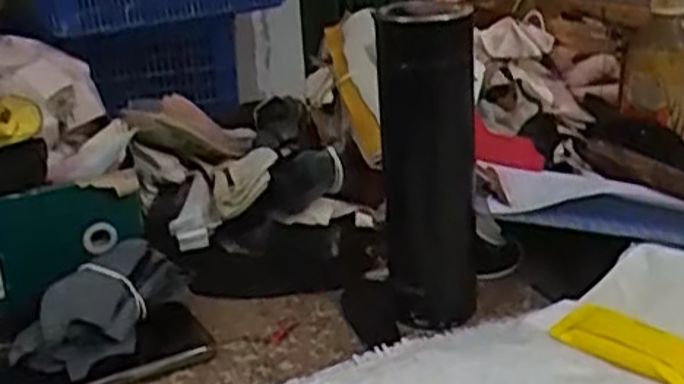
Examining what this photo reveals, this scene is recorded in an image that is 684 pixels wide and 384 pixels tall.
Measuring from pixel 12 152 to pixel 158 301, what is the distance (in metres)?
0.170

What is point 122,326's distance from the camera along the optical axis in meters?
0.579

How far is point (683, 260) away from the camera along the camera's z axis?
24.67 inches

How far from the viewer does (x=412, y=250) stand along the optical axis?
63.3 centimetres

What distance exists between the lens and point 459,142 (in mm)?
608

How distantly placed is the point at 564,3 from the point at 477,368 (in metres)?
0.667

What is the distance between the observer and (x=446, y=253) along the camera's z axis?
0.625 meters

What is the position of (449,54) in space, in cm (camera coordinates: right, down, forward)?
(7.2, -9.2, 56.9)

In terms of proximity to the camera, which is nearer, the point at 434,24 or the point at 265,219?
the point at 434,24

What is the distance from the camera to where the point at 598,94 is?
0.891 m

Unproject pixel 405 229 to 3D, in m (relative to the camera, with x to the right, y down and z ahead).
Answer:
(0.047, 0.028, 0.637)

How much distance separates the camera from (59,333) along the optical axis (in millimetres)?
563

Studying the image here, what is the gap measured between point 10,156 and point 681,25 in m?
0.613

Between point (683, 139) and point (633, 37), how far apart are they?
0.110 meters

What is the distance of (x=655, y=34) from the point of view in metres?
0.812

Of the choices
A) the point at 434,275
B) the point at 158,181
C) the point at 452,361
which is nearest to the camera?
the point at 452,361

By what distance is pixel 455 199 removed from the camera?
0.621m

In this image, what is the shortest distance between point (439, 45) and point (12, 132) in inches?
15.83

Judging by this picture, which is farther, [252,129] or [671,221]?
[252,129]

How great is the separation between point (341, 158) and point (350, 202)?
50mm

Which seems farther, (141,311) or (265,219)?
(265,219)

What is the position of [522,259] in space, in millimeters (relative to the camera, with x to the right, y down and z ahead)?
(152, 56, 719)

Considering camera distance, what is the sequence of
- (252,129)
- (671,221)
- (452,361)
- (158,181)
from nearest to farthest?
1. (452,361)
2. (671,221)
3. (158,181)
4. (252,129)
